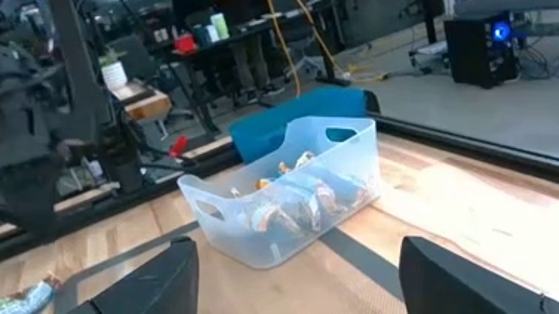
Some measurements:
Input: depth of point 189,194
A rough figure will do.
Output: 50 centimeters
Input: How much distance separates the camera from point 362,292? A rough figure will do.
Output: 39 centimeters
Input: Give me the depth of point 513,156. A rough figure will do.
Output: 51 centimeters
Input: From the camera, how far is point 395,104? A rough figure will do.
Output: 368 centimeters
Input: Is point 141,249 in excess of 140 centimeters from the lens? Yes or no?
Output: no
